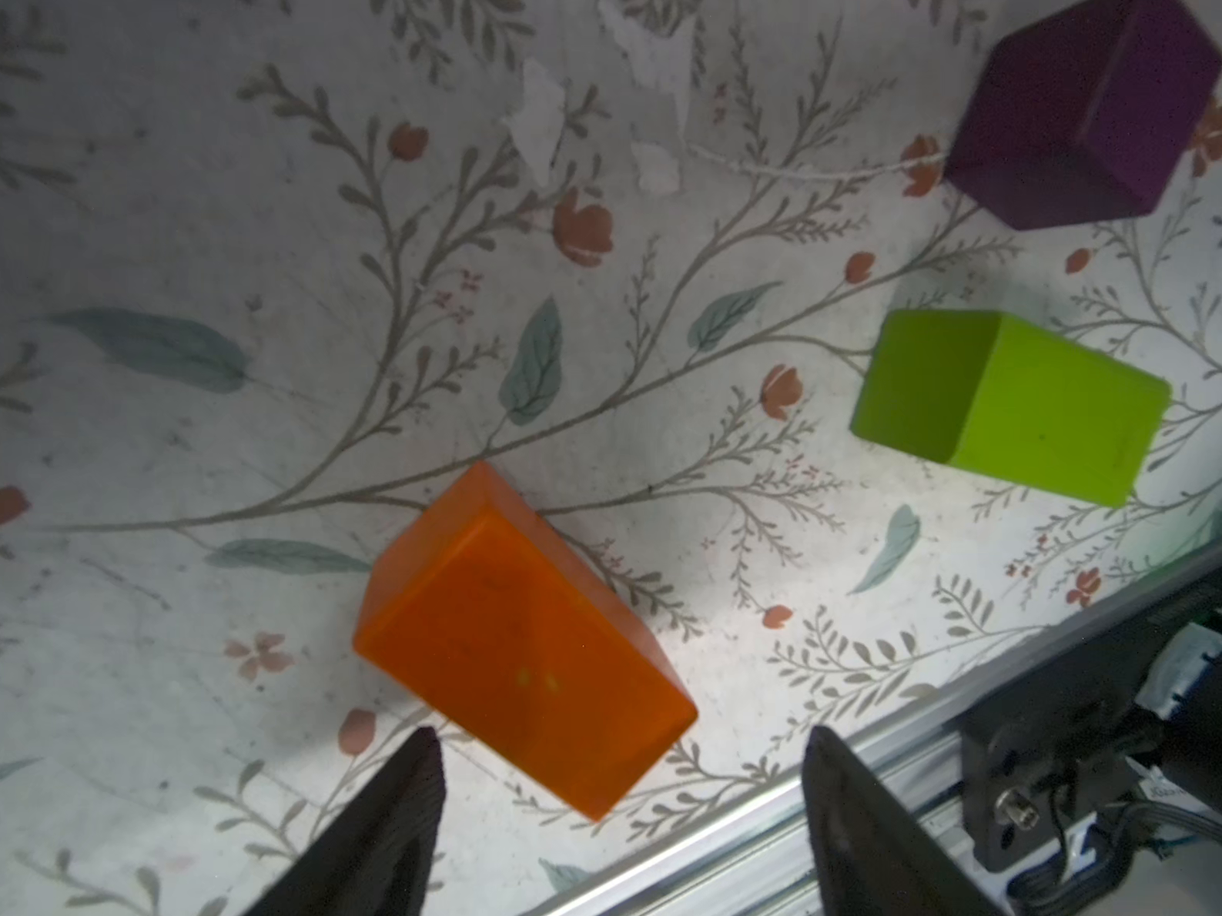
How big is the green block along its longest side?
Answer: 65 mm
What's the depth to the green block?
Answer: 103 mm
